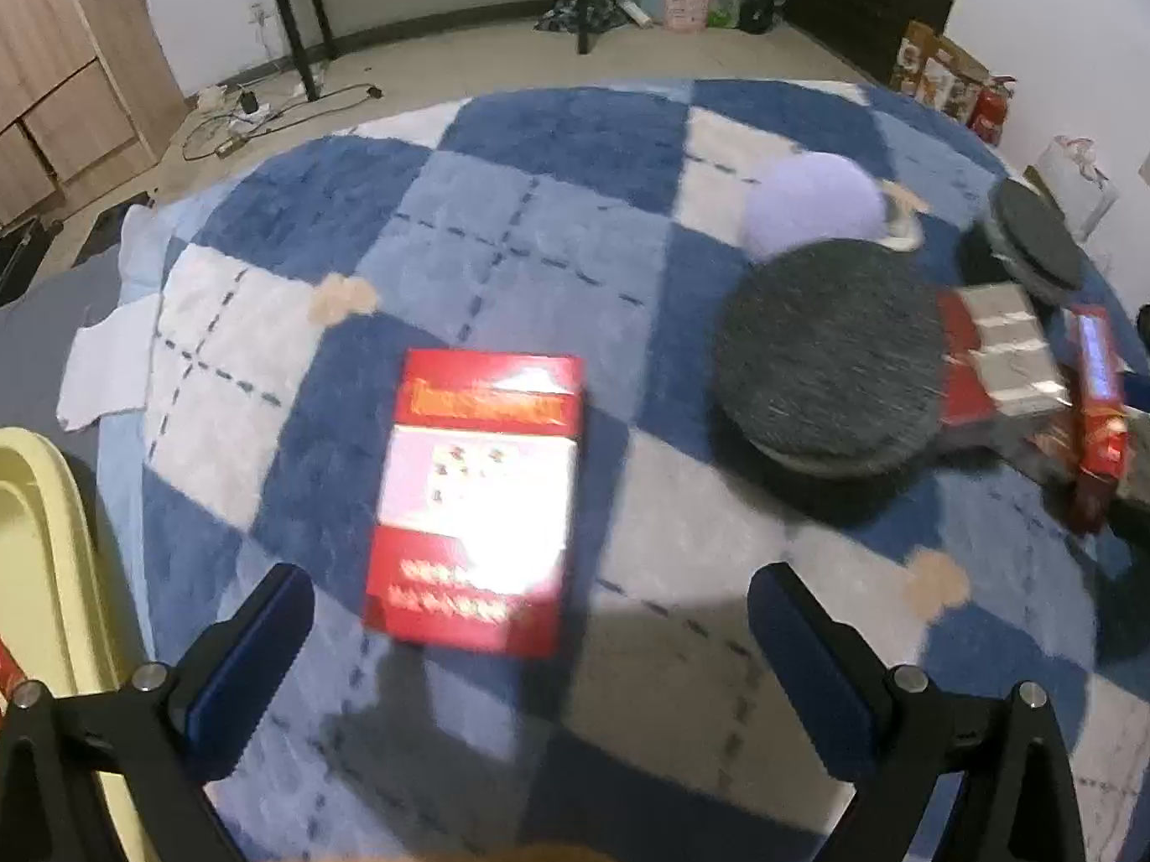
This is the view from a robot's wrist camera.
the red box at pixel (480, 464) grip opening (centimetres): 5.1
the red box at pixel (480, 464) max extent (centimetres): 8.1
distance from camera to the red box at pixel (480, 464) (centimetres): 13.6
